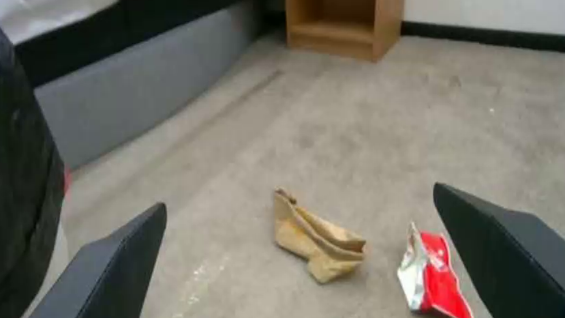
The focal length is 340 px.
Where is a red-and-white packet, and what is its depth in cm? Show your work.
Location: (425, 273)
Opposite edges: (404, 292), (455, 274)
Size in the image = √((455 − 404)² + (292 − 274)²) = 54 px
True size ≈ 7.6 cm
Distance from the camera = focal length × true size / size in the image = 340 × 7.6 / 54 = 47.9 cm
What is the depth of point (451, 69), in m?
1.153
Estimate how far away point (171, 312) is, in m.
0.527
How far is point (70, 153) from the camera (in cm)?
84.6
